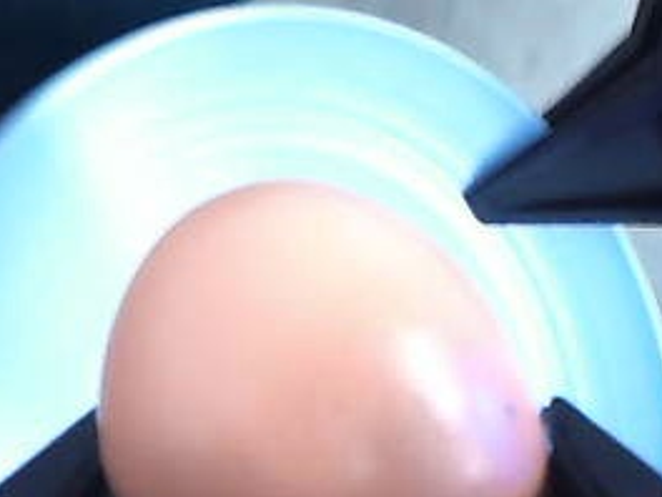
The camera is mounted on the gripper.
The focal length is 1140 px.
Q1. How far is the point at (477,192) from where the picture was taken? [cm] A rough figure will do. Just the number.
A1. 29

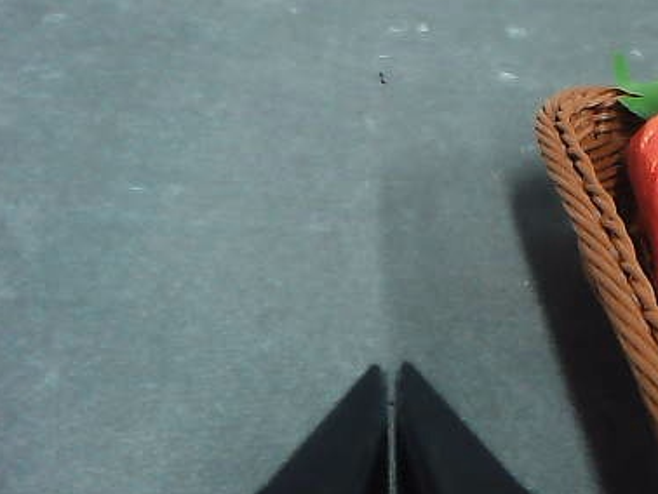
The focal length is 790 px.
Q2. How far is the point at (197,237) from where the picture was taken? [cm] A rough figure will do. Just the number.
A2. 35

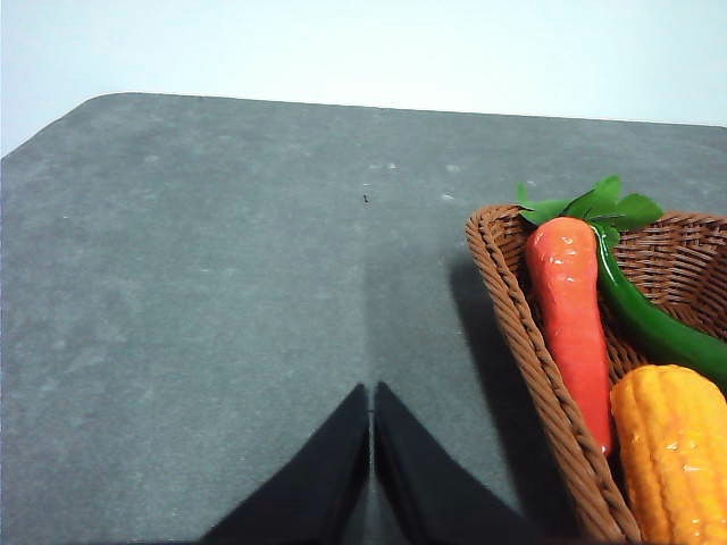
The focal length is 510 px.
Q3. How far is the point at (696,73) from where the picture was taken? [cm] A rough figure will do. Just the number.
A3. 72

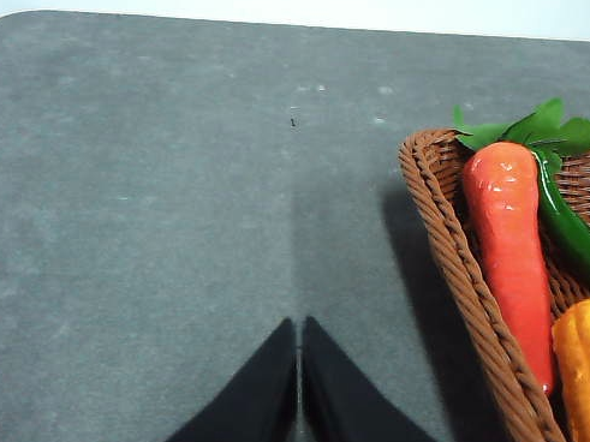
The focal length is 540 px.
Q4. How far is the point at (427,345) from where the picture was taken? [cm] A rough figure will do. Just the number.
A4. 28

